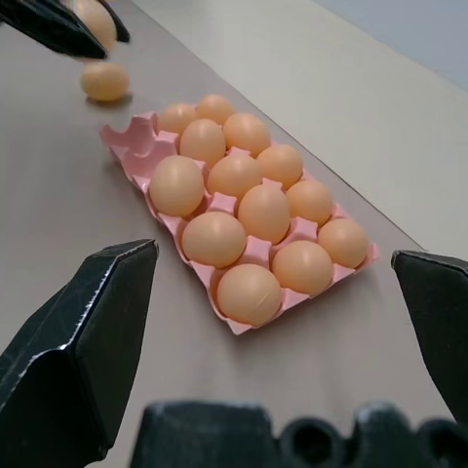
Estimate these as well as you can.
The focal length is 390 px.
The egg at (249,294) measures 4 centimetres across.
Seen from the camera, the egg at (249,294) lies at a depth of 23 centimetres.
